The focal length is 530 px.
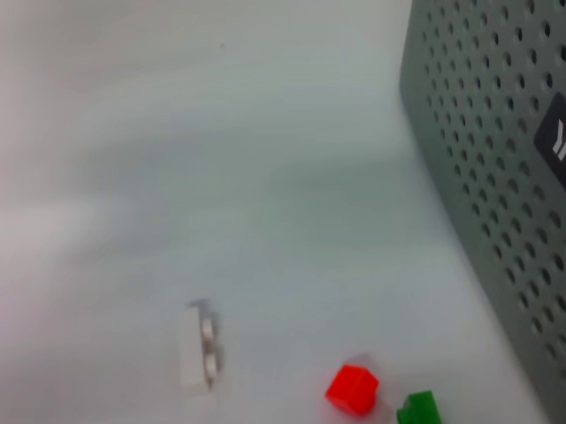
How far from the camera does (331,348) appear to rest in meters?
0.234

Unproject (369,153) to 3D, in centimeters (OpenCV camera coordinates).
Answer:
(4.4, -3.4, 29.0)

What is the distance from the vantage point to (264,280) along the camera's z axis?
25.2cm

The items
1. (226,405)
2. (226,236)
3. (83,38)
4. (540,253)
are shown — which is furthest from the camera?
(83,38)

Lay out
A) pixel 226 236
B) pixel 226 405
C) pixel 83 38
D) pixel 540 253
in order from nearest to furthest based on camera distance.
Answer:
pixel 540 253, pixel 226 405, pixel 226 236, pixel 83 38

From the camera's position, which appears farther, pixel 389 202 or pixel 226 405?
pixel 389 202

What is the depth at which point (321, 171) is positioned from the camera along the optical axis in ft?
0.932

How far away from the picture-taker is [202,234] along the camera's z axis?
266mm

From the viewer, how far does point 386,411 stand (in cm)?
22.0

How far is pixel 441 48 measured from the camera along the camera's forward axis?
0.751 ft

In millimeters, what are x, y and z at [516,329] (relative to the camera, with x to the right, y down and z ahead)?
(92, 46, 217)

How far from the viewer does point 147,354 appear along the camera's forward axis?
0.234 meters

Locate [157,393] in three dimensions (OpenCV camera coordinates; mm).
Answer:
(-55, 75, 226)

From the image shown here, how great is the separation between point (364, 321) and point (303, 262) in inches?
1.56

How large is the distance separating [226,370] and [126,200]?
104 mm

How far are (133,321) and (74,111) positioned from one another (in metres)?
0.138

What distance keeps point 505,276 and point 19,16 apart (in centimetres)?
33.7

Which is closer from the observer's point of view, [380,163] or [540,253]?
[540,253]

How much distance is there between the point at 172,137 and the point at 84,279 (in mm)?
92

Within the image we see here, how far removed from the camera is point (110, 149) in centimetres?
29.5

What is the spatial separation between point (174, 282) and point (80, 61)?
0.548 feet

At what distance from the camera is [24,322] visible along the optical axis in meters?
0.244

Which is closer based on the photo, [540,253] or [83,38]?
[540,253]
